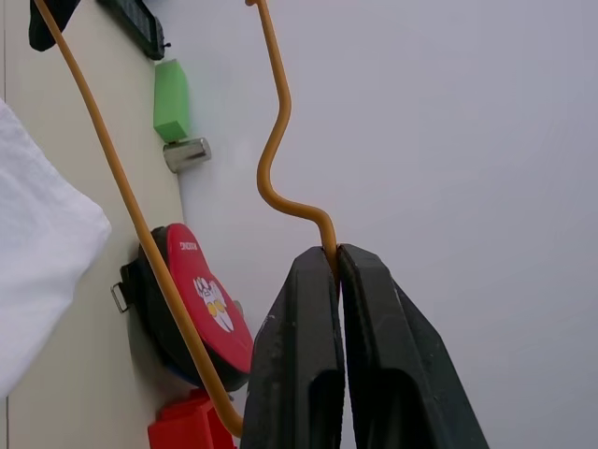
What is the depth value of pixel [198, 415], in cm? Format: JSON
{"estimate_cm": 42}
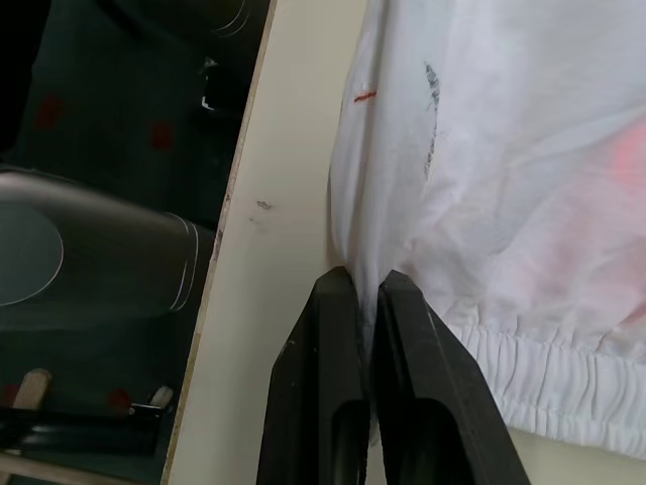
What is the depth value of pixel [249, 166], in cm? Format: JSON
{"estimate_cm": 12}
